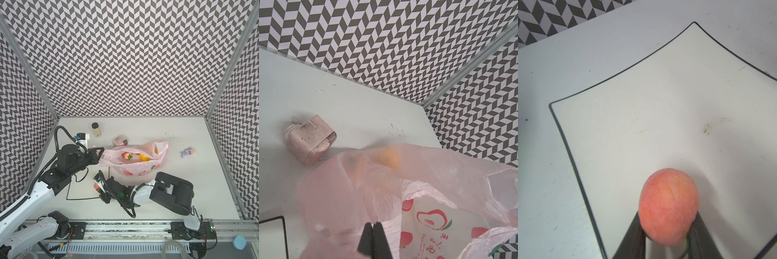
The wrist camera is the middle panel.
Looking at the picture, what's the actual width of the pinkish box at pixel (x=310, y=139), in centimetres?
8.9 centimetres
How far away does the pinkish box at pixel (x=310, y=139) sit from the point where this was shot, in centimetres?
30.1 centimetres
